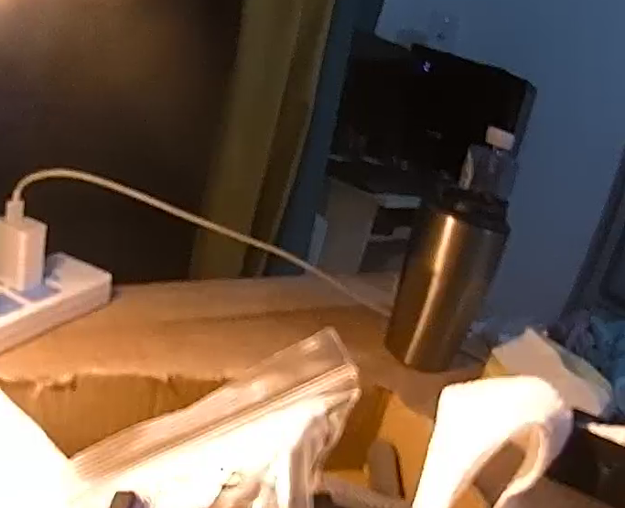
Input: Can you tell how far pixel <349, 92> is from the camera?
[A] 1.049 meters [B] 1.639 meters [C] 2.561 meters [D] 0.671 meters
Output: B
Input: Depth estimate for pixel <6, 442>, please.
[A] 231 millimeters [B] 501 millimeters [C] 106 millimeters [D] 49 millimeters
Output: A
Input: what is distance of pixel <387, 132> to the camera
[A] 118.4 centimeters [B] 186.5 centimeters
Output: B
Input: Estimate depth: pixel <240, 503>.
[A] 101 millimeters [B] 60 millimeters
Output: A
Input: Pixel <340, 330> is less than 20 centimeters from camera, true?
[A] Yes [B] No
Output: B
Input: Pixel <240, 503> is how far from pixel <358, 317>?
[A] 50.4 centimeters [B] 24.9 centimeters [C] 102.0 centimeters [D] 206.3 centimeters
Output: A
